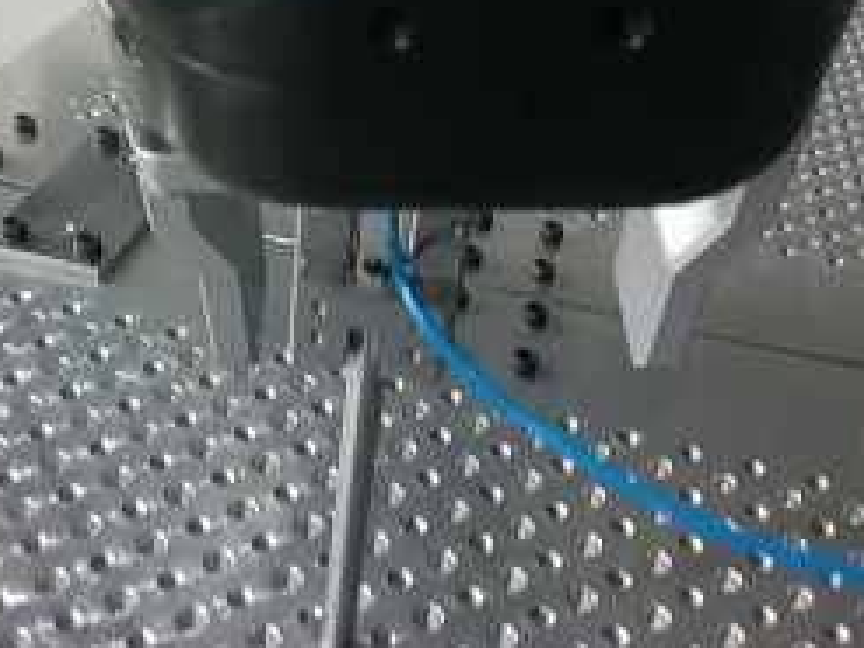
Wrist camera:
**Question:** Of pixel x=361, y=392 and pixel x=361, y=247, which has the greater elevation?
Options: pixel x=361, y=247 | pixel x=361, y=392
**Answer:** pixel x=361, y=247

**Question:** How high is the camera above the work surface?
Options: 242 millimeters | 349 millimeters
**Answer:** 242 millimeters

